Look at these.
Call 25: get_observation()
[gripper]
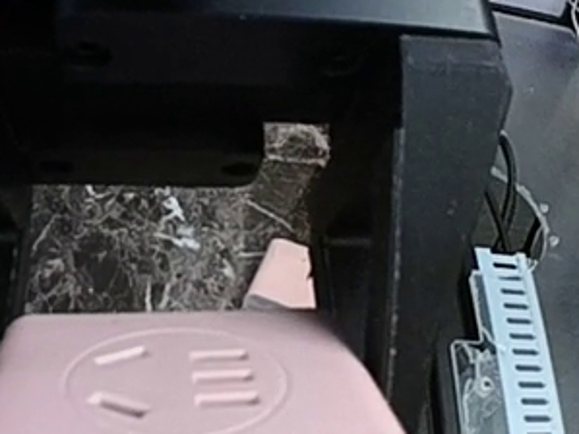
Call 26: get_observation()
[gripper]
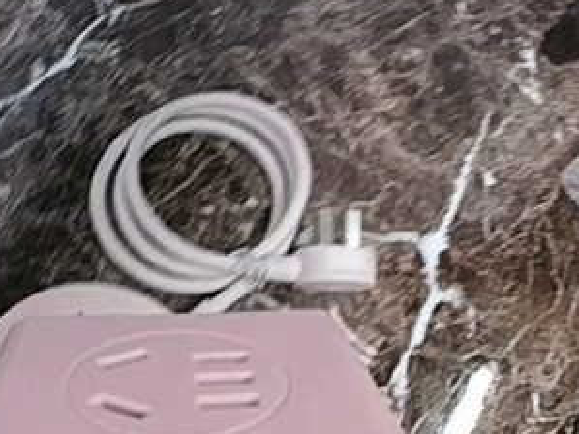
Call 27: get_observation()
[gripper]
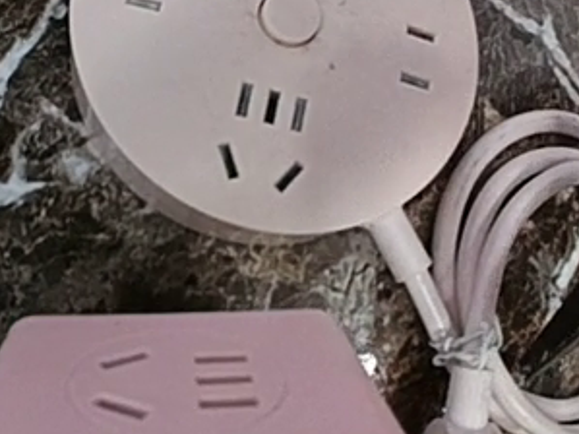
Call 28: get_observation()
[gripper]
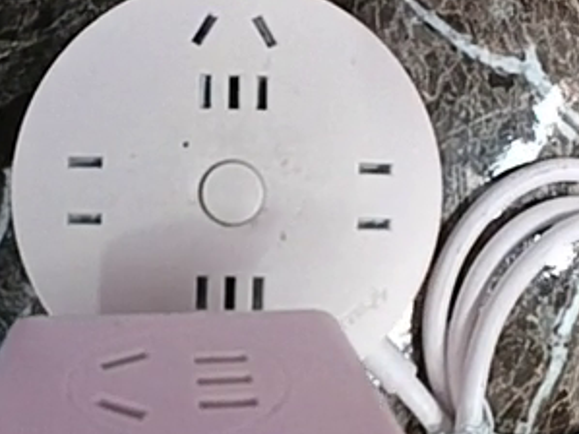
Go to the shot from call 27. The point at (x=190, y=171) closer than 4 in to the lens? no
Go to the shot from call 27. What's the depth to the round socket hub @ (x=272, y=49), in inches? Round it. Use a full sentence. By my estimate, the round socket hub @ (x=272, y=49) is 6 in from the camera.
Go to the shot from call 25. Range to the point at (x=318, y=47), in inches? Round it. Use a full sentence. From the lens, the point at (x=318, y=47) is about 4 in away.
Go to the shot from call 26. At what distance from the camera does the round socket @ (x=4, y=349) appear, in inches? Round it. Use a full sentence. The estimated depth of the round socket @ (x=4, y=349) from the camera is 4 in.
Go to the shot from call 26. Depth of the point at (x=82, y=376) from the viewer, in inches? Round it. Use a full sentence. The point at (x=82, y=376) appears at a camera distance of 3 in.
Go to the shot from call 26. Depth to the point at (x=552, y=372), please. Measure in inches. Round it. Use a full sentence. The scene depth at the point at (x=552, y=372) is 12 in.
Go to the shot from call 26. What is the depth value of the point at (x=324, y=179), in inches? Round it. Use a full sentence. From the lens, the point at (x=324, y=179) is about 13 in away.
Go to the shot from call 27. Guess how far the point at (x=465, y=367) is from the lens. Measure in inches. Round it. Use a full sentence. The depth of the point at (x=465, y=367) is 6 in.
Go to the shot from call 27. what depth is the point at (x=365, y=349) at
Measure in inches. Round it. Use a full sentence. The point at (x=365, y=349) has a depth from the camera of 7 in.
